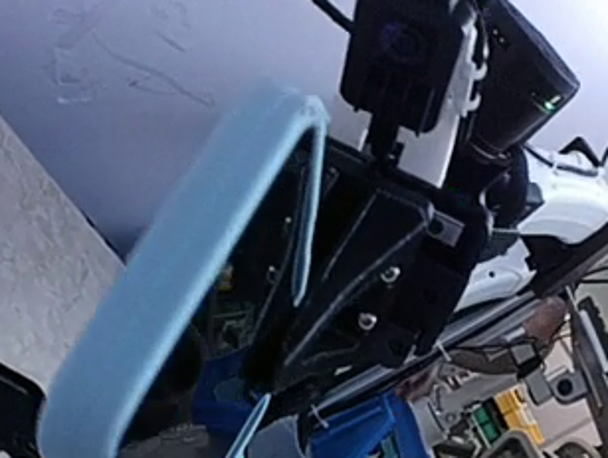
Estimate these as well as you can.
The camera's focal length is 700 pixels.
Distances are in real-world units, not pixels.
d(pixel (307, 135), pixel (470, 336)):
76 cm
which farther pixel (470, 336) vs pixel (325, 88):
Pixel (470, 336)
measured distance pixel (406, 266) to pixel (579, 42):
57 cm
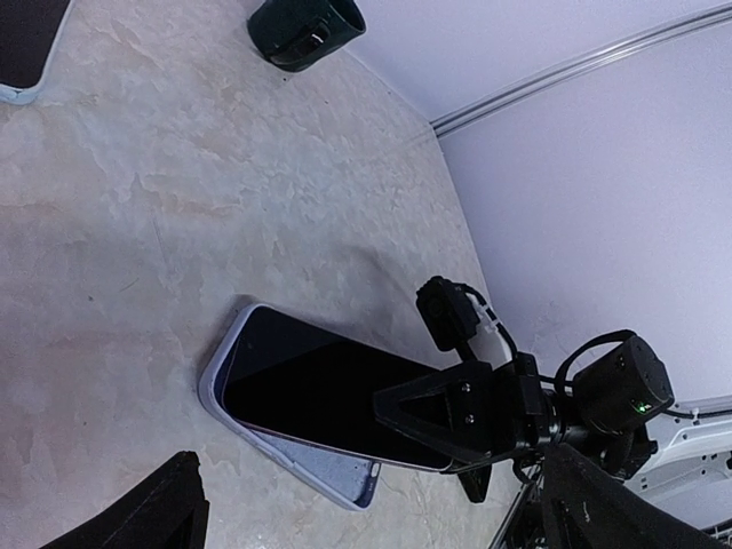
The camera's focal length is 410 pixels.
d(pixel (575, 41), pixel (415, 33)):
35 cm
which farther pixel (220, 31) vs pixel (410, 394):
Pixel (220, 31)
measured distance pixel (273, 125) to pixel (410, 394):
24 cm
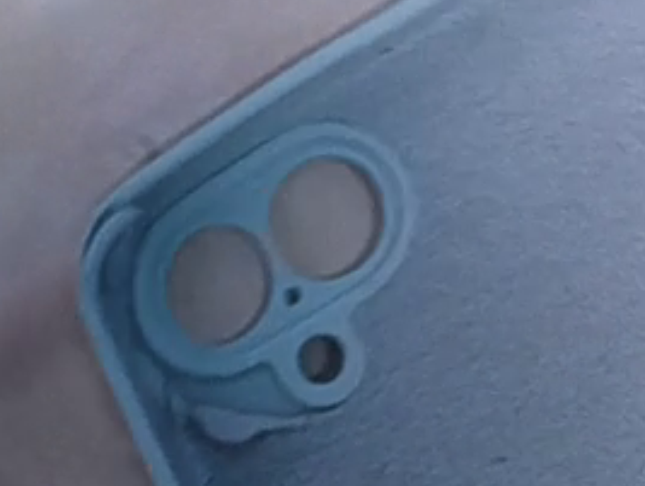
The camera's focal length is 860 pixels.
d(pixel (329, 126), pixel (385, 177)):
1 cm
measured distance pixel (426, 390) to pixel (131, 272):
5 cm
